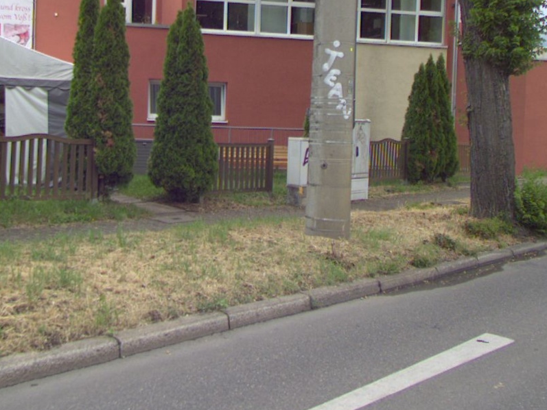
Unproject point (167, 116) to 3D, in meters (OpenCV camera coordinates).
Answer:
(-1.78, -1.43, 11.40)

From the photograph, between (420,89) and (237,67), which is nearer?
(420,89)

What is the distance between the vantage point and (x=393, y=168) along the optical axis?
20.2 metres

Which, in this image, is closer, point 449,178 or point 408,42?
point 449,178

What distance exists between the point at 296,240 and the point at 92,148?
3948mm

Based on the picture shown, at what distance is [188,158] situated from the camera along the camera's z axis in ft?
37.2

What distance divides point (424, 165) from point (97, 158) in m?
9.65

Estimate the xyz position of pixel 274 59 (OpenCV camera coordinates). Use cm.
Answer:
(3, -397, 1927)

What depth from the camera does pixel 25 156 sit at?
11.7 m

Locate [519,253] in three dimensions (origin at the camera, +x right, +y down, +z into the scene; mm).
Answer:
(3208, 582, 9895)

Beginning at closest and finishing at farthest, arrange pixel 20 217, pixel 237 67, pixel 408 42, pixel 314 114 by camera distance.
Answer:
pixel 314 114 < pixel 20 217 < pixel 237 67 < pixel 408 42

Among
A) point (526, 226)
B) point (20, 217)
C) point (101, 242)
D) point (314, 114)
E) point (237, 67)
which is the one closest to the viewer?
point (101, 242)

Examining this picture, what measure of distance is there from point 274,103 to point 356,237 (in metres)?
11.2

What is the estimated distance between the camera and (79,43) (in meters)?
10.3

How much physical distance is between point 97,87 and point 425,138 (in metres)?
9.71

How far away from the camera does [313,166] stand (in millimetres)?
8342

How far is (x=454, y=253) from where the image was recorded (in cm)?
892

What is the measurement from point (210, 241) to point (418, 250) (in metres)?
2.47

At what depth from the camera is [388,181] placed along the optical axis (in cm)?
1712

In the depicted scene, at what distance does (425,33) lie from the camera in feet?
72.2

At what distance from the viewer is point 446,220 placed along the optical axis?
34.5 feet

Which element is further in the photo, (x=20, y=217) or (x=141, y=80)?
(x=141, y=80)

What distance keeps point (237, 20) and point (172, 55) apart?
8268mm
